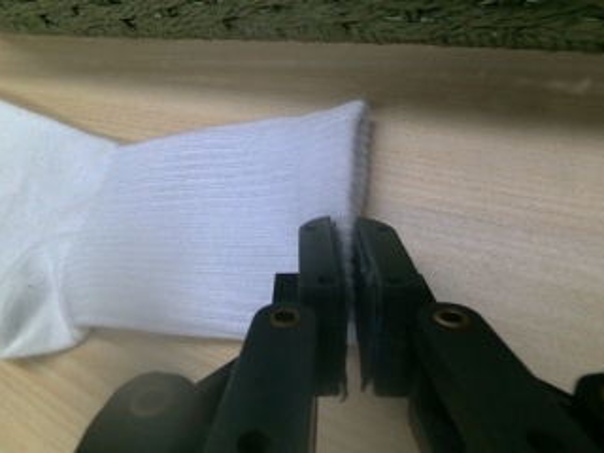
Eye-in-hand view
The image puts the sock near (193, 216) at a depth of 14.0 centimetres.
Between the surface at (65, 257) and the surface at (340, 327), the lens is nearest to the surface at (340, 327).
Of the pair the surface at (410, 367) and the surface at (72, 208), the one farther out is the surface at (72, 208).
Out of the surface at (231, 127) and the surface at (567, 74), closest to the camera is the surface at (567, 74).
Along the camera's viewing axis, the surface at (99, 382) is 13.7 centimetres out.
From the surface at (410, 367) to the sock near (193, 216) it is 9.2 centimetres.
Taking depth into account, the surface at (65, 257) and the surface at (567, 74) are 17.5 centimetres apart.
As the crow flies, the surface at (231, 127) to the surface at (340, 327) is 9.4 centimetres.
